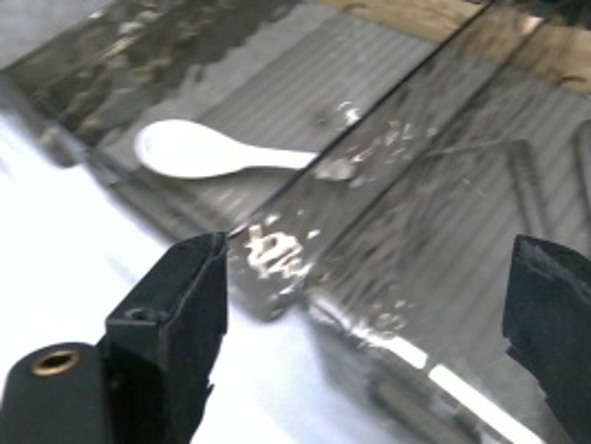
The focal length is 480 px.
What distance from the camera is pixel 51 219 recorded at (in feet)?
1.009

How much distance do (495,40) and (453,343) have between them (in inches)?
6.78

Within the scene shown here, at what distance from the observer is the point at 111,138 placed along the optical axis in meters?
0.341

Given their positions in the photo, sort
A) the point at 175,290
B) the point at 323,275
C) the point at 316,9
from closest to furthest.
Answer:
1. the point at 175,290
2. the point at 323,275
3. the point at 316,9

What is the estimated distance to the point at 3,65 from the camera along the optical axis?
41.3 cm

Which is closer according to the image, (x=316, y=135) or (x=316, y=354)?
(x=316, y=354)

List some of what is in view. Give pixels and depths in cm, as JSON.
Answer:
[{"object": "spoon", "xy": [206, 153], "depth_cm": 29.8}]

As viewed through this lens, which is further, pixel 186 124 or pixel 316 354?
pixel 186 124

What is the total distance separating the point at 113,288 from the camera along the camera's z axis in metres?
0.267

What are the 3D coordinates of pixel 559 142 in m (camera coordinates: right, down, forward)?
(0.155, -0.047, 0.275)

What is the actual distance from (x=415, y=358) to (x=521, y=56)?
169 millimetres

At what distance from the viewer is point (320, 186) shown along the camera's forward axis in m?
0.207

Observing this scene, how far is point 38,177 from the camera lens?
0.334 meters

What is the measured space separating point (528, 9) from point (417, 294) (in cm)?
18.5

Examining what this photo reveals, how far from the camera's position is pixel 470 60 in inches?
10.15

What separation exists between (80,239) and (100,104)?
10.5 centimetres

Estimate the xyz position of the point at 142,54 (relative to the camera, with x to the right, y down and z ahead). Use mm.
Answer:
(-121, -133, 387)

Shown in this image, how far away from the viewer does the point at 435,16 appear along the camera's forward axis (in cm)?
34.8
